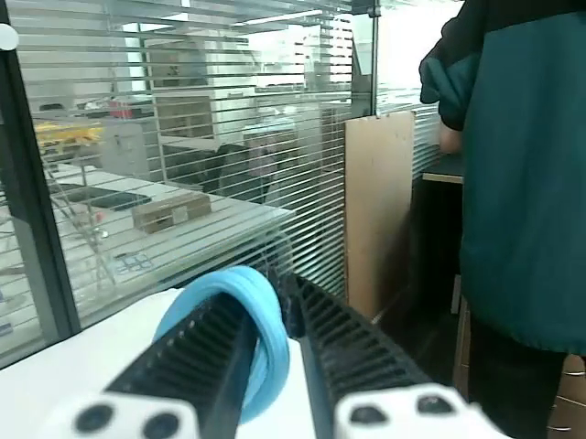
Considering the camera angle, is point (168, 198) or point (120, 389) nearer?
point (120, 389)

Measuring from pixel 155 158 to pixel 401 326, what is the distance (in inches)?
55.27

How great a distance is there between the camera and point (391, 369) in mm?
89

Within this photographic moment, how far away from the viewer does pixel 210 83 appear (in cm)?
81.5

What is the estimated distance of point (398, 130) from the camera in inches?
55.96

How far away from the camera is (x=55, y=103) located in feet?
2.009

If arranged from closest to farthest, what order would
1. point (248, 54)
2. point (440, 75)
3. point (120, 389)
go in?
point (120, 389) < point (440, 75) < point (248, 54)

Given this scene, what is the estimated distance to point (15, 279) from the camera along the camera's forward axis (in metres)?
0.627

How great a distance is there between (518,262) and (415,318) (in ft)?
4.582

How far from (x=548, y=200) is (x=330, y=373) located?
1.861 feet

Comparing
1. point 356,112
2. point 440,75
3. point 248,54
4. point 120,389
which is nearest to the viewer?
point 120,389

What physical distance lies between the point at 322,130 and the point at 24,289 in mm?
766

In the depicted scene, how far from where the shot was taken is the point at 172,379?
87 millimetres

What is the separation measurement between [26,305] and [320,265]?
2.488ft

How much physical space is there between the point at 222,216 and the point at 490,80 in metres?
0.581

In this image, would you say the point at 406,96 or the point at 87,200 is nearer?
the point at 87,200

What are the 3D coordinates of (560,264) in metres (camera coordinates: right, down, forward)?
(0.354, 0.062, 0.566)

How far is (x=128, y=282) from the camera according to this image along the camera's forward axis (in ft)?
2.516

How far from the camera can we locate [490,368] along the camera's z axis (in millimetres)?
723

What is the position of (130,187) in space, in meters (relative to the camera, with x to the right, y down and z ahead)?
(-0.304, -0.058, 0.735)

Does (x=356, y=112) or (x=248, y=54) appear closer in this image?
(x=248, y=54)

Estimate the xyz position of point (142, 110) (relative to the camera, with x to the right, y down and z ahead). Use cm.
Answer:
(-27.7, -19.0, 71.9)

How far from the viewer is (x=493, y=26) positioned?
57.3 centimetres
